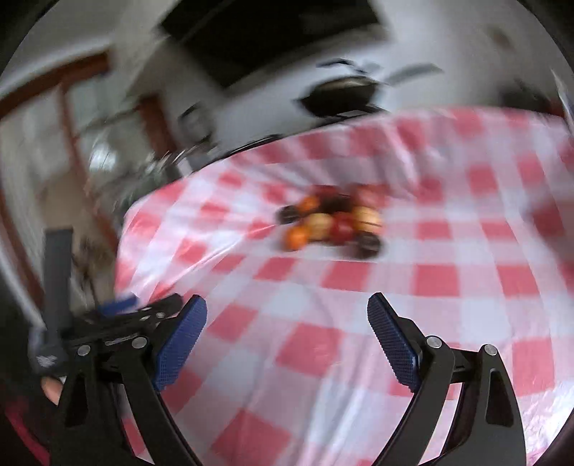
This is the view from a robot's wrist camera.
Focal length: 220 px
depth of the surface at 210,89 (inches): 42.2
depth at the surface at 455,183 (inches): 12.2
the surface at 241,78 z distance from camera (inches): 34.1
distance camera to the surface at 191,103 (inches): 47.2
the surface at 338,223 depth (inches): 13.2
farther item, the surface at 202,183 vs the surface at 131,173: surface at 131,173
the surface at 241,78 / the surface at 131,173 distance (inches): 44.4
